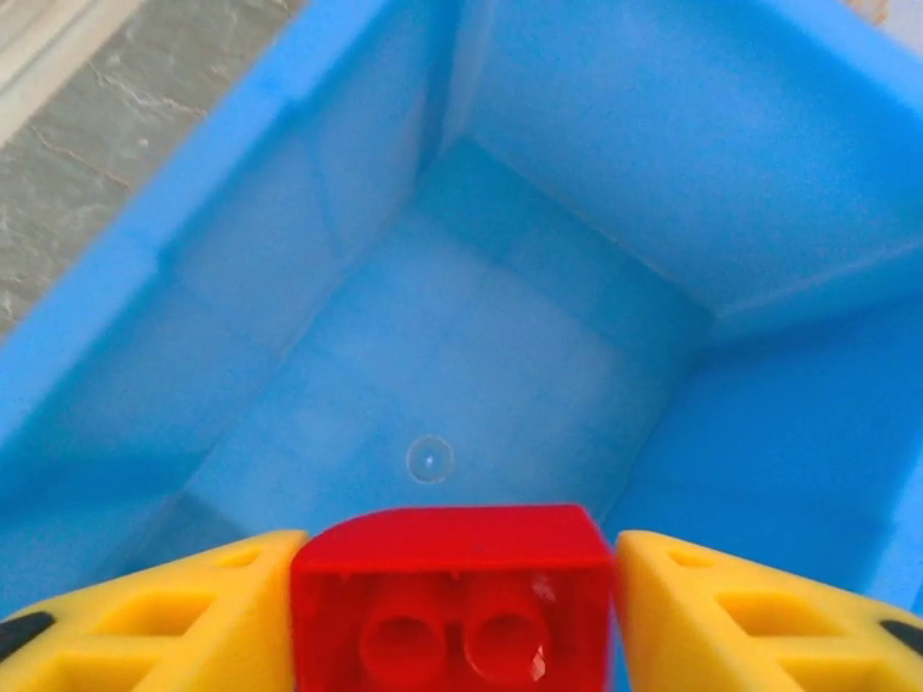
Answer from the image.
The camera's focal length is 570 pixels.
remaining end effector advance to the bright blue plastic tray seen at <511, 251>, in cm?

13.7 centimeters

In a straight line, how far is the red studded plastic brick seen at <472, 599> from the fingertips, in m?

0.019 meters

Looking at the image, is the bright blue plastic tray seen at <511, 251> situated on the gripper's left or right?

Right

